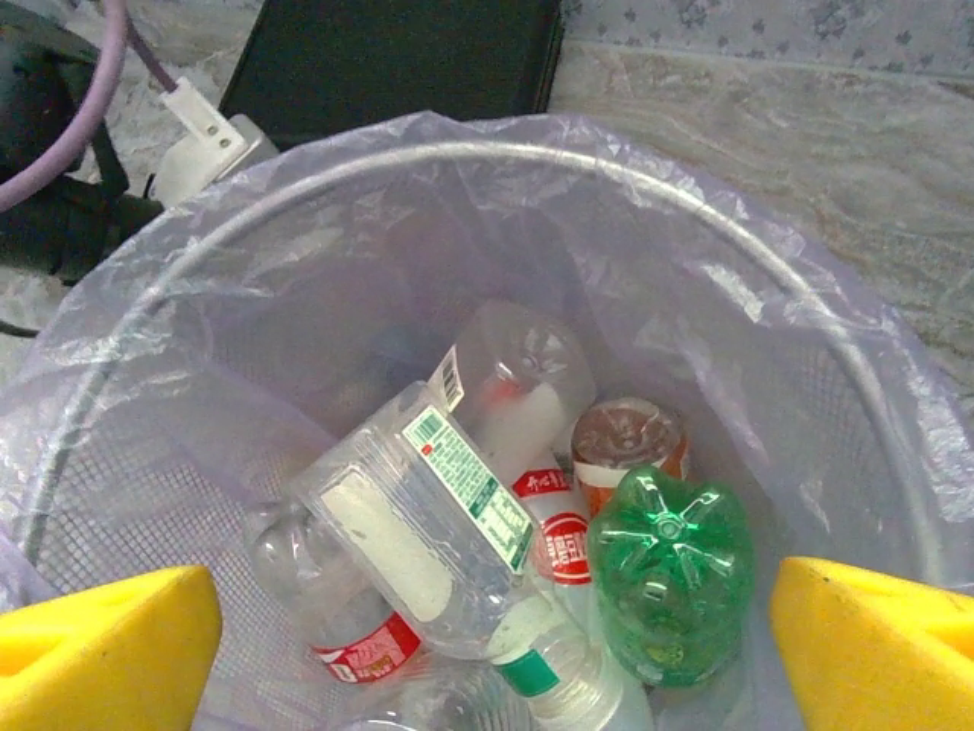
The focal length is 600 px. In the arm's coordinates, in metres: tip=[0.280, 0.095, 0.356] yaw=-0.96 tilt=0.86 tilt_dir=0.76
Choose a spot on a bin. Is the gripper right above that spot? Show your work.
Bin: pixel (251, 326)
Spot straight below the gripper: (580, 610)
Error right in the picture ~ -0.106 m
Error up in the picture ~ 0.101 m
Picture right, in the arm's axes = (cos(yaw), sin(yaw)) = (cos(-0.96), sin(-0.96)) = (0.574, -0.819)
Picture up, in the arm's axes = (-sin(yaw), cos(yaw)) = (0.819, 0.574)
Move = error right * picture right + error up * picture up = -0.106 * (0.574, -0.819) + 0.101 * (0.819, 0.574) = (0.022, 0.145) m
Goal = tip + move = (0.280, 0.095) + (0.022, 0.145) = (0.302, 0.240) m
Length of the move = sqrt(0.022**2 + 0.145**2) = 0.147 m
Lined up (within 0.02 m)? 0.147 >= 0.02, so no
